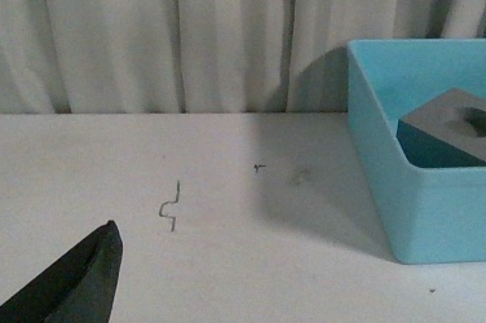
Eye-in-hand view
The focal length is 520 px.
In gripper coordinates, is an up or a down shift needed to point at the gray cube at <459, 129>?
Down
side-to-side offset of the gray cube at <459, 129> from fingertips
Right 16 cm
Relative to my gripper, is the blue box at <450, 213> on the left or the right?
Right
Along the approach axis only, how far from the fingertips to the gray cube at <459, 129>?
31 cm
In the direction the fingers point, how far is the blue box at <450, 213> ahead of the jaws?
22 cm
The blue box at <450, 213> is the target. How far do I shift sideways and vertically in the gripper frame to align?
Right 12 cm and down 18 cm
